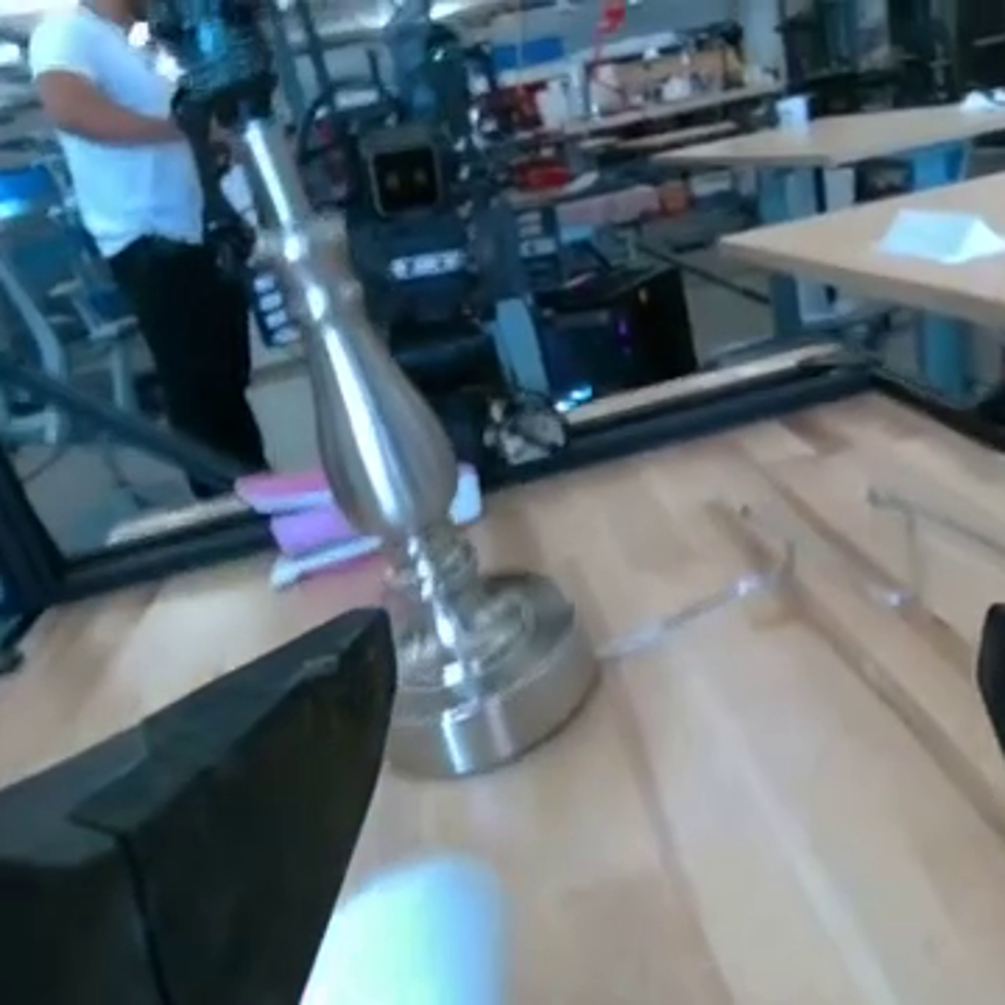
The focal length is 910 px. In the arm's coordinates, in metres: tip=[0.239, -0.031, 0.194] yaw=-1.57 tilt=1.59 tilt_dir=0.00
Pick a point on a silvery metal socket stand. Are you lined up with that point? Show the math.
Silvery metal socket stand: at (492, 646)
Where the gripper would land if lowered vertically: below the image
Offset right in the image ≈ -0.099 m
Offset up in the image ≈ 0.289 m
Image right, in the arm's axes = (cos(yaw), sin(yaw)) = (cos(-1.57), sin(-1.57)) = (0.001, -1.000)
Image up, in the arm's axes = (-sin(yaw), cos(yaw)) = (1.000, 0.001)
Move = offset right × image right + offset up × image up = -0.099 × (0.001, -1.000) + 0.289 × (1.000, 0.001) = (0.289, 0.099) m
New position = tip + move = (0.239, -0.031) + (0.289, 0.099) = (0.528, 0.068) m
Distance to move = √(0.289² + 0.099²) = 0.305 m
Lined up (within 0.02 m)? 0.305 ≥ 0.02, so no
